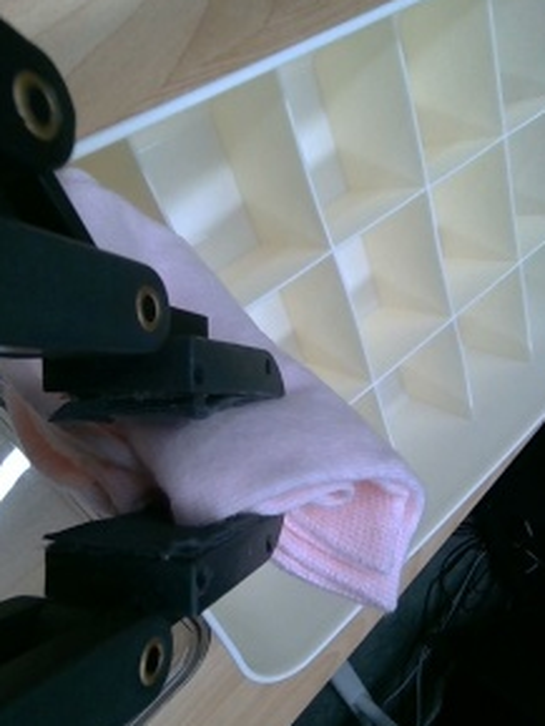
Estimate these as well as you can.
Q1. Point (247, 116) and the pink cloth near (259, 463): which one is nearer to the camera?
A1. the pink cloth near (259, 463)

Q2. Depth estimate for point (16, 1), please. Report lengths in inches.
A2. 7.1 inches

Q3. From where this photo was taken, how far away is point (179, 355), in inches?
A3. 2.8 inches

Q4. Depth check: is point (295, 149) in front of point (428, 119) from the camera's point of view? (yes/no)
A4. yes

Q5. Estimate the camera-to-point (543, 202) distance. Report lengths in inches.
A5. 12.5 inches

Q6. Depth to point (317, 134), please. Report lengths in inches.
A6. 10.0 inches

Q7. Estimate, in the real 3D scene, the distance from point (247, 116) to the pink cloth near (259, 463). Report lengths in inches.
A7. 6.2 inches

